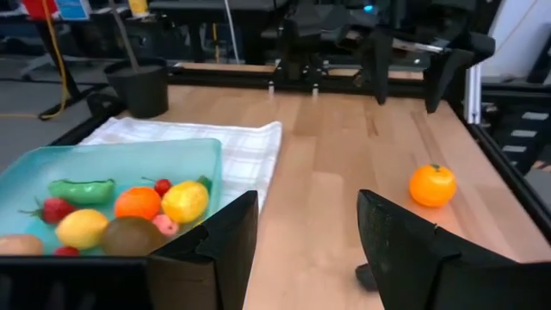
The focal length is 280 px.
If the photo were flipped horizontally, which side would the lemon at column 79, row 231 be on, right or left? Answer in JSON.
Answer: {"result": "right"}
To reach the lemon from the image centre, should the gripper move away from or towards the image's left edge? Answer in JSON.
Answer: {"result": "towards"}
